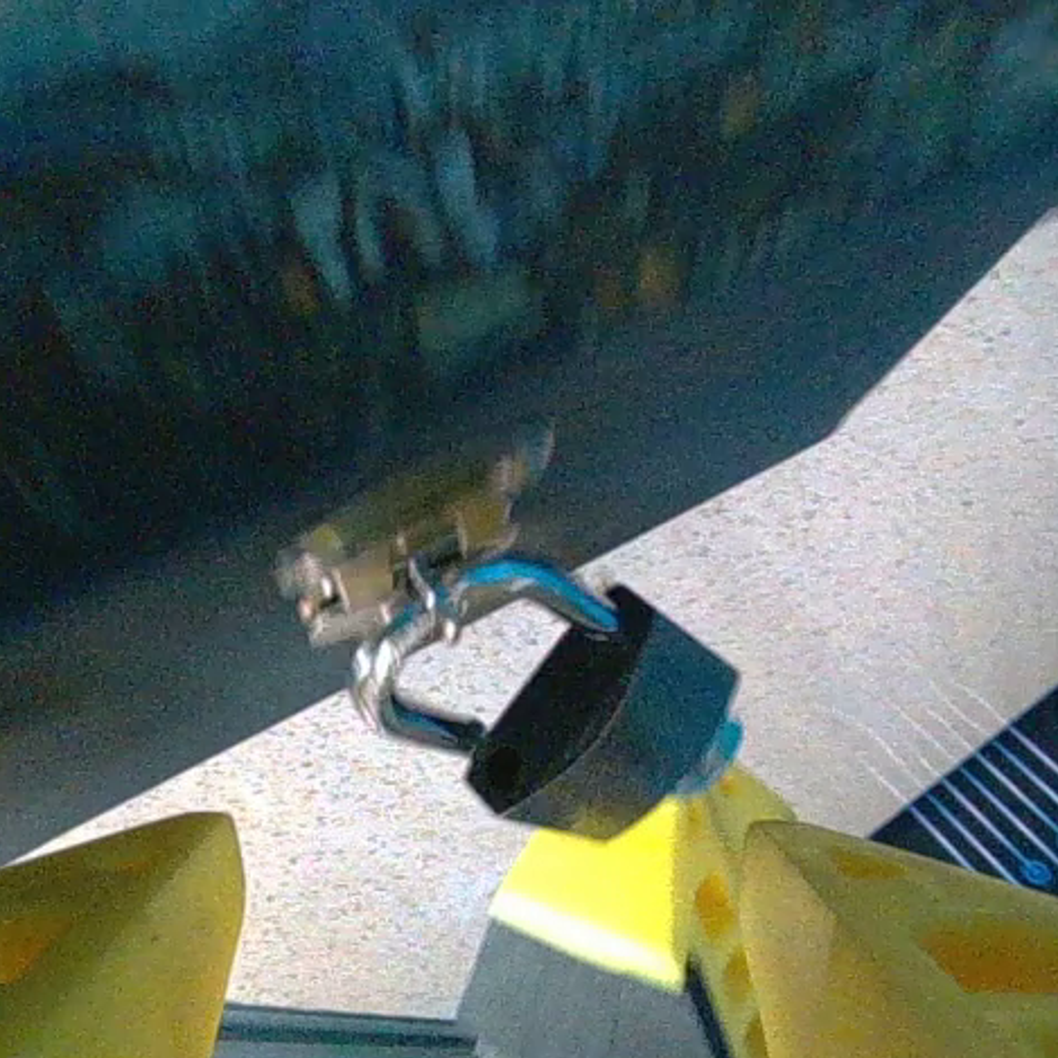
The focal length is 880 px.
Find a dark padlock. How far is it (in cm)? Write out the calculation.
Position in the image: (619, 716)
Edges: (539, 824), (686, 636)
Size in the image = sqrt((686 - 539)^2 + (824 - 636)^2) = 239 px
Physical size ≈ 2.8 cm
Distance from the camera = focal length * physical size / size in the image = 880 * 2.8 / 239 = 10.3 cm
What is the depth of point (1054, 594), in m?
0.581
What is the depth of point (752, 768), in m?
0.519
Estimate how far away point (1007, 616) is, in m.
0.562
